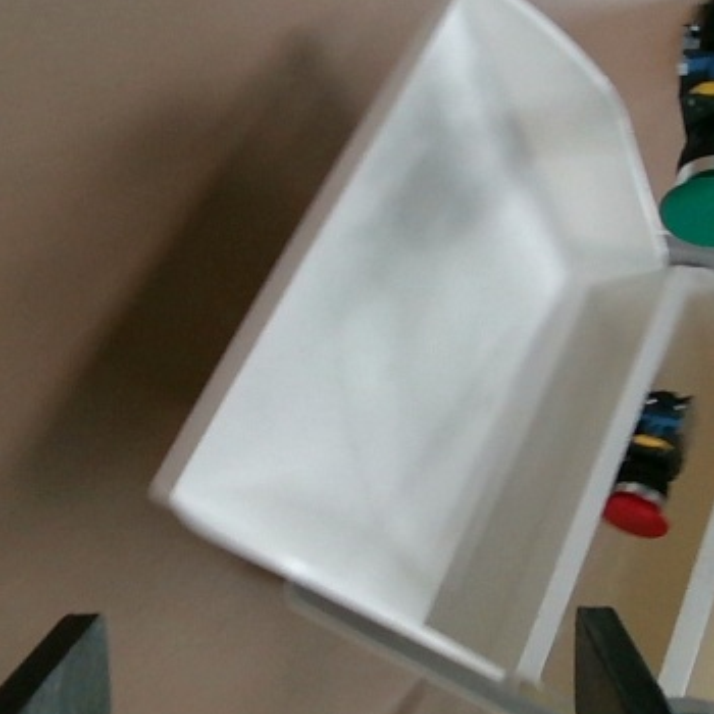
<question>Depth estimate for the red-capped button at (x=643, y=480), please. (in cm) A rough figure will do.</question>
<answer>42 centimetres.</answer>
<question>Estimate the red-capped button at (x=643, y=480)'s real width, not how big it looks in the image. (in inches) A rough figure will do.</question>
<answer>1 inch.</answer>
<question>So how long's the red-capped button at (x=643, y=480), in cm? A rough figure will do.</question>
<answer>8 centimetres.</answer>
